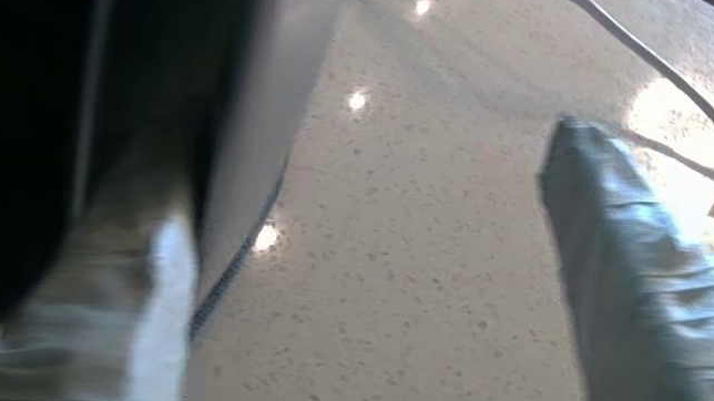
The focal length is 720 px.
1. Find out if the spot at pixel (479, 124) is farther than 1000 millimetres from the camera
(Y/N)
N
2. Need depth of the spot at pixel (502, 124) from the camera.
The depth is 419 millimetres.
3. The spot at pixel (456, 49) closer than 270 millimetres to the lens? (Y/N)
N
